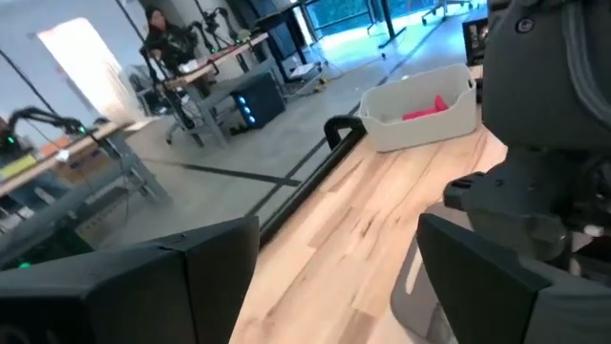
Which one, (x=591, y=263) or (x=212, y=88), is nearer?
(x=591, y=263)

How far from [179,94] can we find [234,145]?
2.887ft

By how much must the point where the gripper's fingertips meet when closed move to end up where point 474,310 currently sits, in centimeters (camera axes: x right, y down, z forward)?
(3.0, 1.4, -3.5)

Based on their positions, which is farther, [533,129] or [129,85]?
[129,85]

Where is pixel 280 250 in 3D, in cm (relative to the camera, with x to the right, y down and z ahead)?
(-4.3, 11.5, 47.4)

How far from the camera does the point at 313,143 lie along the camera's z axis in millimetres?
2703

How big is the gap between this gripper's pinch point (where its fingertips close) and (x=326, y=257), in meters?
0.33

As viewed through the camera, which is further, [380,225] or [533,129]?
[380,225]

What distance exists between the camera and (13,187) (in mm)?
2123

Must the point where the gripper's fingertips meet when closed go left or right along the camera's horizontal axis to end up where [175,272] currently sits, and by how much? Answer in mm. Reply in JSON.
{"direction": "left", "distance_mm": 36}

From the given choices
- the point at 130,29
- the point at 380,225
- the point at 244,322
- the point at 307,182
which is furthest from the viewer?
the point at 130,29

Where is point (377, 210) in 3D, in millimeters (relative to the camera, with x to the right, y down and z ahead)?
(103, 52, 462)

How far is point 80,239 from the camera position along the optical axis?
2.23m

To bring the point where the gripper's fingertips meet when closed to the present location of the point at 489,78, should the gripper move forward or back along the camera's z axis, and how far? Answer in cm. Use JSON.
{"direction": "forward", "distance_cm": 3.0}

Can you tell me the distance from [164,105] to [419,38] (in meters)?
3.41

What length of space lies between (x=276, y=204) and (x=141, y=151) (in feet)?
11.02

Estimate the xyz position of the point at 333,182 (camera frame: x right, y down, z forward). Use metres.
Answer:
(0.046, 0.012, 0.571)

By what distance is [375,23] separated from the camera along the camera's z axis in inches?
177.39

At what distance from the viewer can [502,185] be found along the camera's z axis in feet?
0.61

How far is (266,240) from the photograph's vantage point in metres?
0.50

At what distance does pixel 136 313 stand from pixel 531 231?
0.19 meters

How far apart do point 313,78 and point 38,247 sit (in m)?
3.26

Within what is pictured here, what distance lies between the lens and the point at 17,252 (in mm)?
1990

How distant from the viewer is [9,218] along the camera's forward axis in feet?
7.25

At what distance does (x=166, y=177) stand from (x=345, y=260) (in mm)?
3469

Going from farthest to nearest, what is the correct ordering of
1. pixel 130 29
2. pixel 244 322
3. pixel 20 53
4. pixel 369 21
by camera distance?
pixel 369 21 > pixel 130 29 > pixel 20 53 > pixel 244 322

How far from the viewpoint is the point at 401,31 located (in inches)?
171.75
